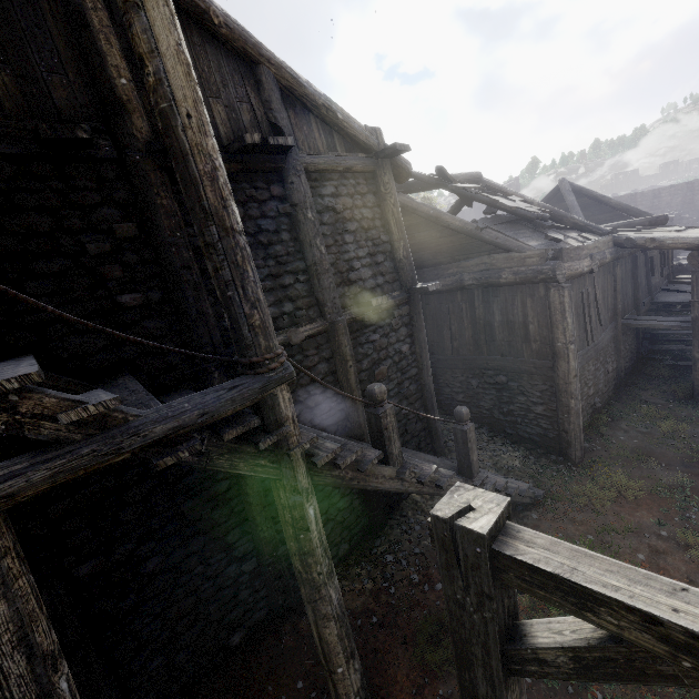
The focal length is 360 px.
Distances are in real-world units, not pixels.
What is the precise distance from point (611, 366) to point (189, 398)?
43.8ft

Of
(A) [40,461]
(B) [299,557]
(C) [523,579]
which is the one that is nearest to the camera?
(C) [523,579]

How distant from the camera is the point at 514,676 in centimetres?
180

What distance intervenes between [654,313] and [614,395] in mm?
5857

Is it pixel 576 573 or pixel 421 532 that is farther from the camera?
pixel 421 532

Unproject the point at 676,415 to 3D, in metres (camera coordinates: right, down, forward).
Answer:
(9.79, 1.98, 10.59)

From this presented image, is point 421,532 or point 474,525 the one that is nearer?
point 474,525

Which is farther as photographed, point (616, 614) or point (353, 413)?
point (353, 413)

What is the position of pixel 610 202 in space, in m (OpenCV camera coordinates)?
(13.60, -7.64, 18.45)

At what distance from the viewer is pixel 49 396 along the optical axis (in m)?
2.46

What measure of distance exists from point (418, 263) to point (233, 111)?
24.8 feet

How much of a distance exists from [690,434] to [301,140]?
12316 millimetres

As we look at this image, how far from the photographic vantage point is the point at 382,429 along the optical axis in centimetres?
471

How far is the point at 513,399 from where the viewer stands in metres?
10.2

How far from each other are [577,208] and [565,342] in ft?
43.4

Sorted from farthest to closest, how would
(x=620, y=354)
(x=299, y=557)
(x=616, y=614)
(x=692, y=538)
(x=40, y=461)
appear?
(x=620, y=354) > (x=692, y=538) > (x=299, y=557) > (x=40, y=461) > (x=616, y=614)

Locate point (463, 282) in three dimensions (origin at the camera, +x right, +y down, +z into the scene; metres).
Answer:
(3.37, -1.98, 10.50)

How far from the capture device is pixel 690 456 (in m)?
8.84

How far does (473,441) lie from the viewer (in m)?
6.25

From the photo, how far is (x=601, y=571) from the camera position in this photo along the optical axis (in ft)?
4.62

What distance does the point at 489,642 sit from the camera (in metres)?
1.76

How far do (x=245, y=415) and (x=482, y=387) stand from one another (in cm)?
900

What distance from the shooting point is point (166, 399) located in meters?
4.56
